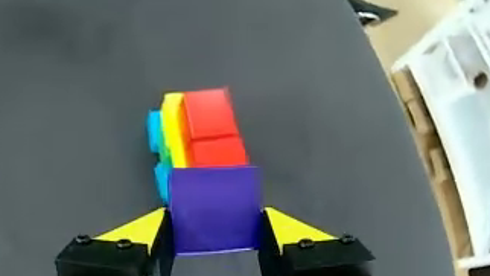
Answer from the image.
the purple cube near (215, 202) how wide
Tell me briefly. Roughly 3.3 centimeters.
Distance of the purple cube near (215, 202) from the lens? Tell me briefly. That's 11.2 centimeters.
